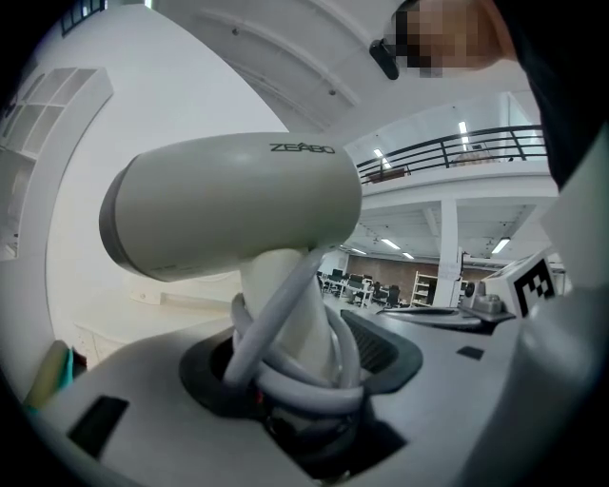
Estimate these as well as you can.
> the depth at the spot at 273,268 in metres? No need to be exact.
0.07
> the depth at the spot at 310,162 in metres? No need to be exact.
0.07
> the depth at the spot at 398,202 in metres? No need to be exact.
2.02
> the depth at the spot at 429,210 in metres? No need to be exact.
2.06
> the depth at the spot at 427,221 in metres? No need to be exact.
2.28
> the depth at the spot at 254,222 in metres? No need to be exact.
0.06
